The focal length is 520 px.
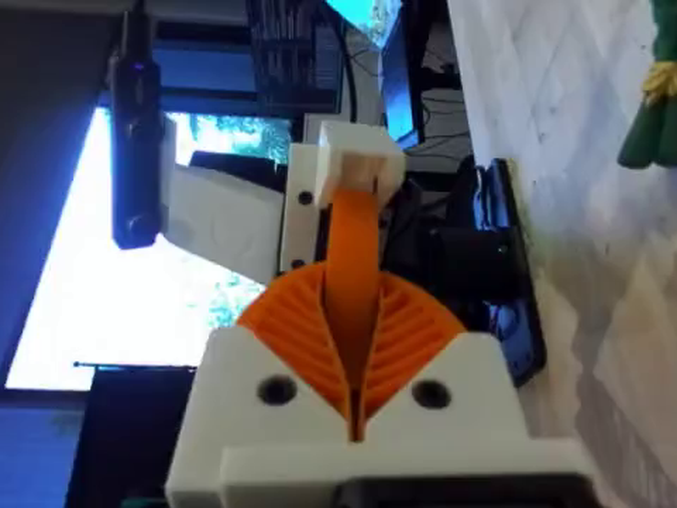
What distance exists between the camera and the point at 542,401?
388 mm

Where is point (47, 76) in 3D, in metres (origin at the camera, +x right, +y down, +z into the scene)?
(-1.641, -1.000, 2.890)

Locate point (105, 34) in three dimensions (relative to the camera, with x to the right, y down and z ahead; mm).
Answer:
(-1409, -1326, 3092)

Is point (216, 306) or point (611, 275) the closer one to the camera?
point (611, 275)

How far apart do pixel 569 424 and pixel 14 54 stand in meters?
3.512

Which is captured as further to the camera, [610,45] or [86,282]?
[86,282]

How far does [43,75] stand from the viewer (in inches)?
113.81

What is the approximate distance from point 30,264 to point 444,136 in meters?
2.013

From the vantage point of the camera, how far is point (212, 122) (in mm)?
3115

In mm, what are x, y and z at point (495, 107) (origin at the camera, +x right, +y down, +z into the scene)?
(156, -146, 511)

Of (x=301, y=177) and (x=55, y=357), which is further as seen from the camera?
(x=55, y=357)

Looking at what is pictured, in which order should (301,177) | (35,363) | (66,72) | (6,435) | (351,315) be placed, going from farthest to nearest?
(66,72), (35,363), (6,435), (301,177), (351,315)

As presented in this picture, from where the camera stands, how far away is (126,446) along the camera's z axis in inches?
66.25

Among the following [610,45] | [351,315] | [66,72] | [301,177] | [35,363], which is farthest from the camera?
[66,72]

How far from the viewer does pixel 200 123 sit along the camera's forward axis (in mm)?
3116

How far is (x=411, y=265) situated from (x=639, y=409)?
0.184m

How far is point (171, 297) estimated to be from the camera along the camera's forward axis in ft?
8.001

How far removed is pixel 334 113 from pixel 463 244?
2.054 metres

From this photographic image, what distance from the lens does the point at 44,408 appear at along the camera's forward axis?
2.053 metres

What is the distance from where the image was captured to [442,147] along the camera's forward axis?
245.1 cm

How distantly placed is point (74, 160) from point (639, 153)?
288.2 cm

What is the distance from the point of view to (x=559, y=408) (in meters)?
0.363

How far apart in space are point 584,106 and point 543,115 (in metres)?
0.061
